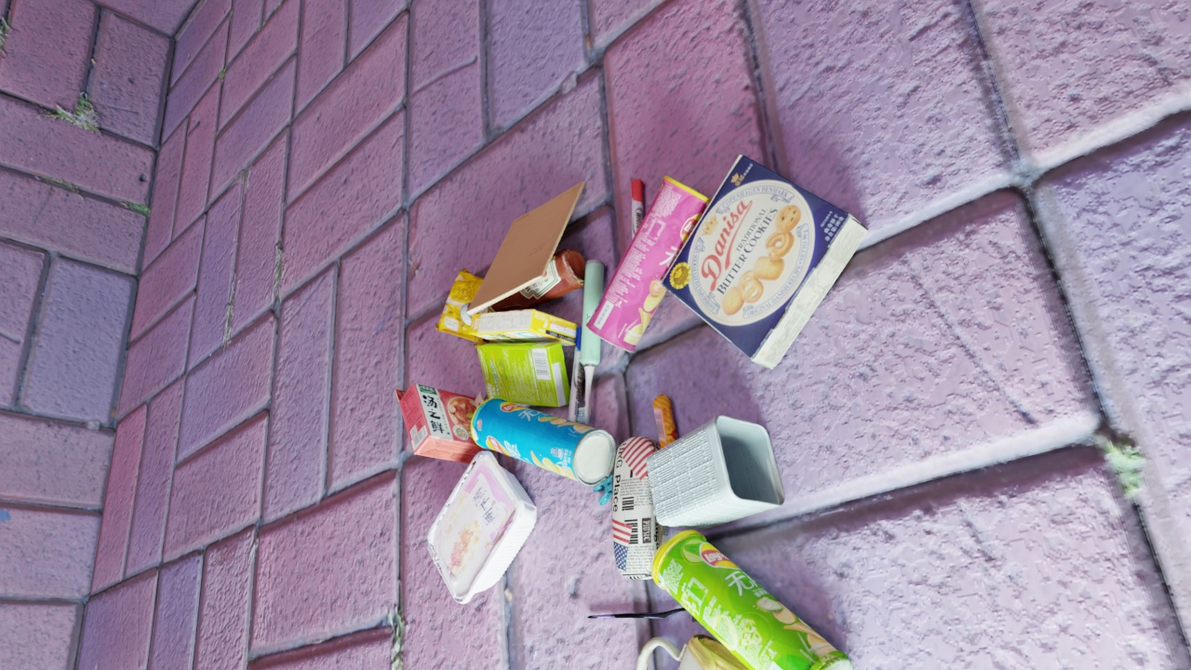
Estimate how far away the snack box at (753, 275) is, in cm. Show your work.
Edge pixels: (808, 191), (717, 332)
Actual size across the view ≈ 18.7 cm
Size in pixels = √((808 - 717)² + (332 - 191)²) = 168 px
Focal length ≈ 850 px
Depth = focal length · actual size / size in pixels = 850 · 18.7 / 168 = 94.6 cm
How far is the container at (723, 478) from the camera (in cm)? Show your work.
Edge pixels: (649, 489), (774, 455)
Actual size across the view ≈ 13.6 cm
Size in pixels = √((774 - 649)² + (489 - 455)²) = 130 px
Depth = focal length · actual size / size in pixels = 850 · 13.6 / 130 = 88.9 cm
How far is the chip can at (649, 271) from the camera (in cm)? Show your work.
Edge pixels: (689, 186), (607, 342)
Actual size across the view ≈ 21.7 cm
Size in pixels = √((689 - 607)² + (342 - 186)²) = 176 px
Depth = focal length · actual size / size in pixels = 850 · 21.7 / 176 = 104.8 cm
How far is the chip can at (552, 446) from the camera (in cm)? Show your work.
Edge pixels: (471, 420), (613, 463)
Actual size across the view ≈ 19.1 cm
Size in pixels = √((613 - 471)² + (463 - 420)²) = 148 px
Depth = focal length · actual size / size in pixels = 850 · 19.1 / 148 = 109.7 cm
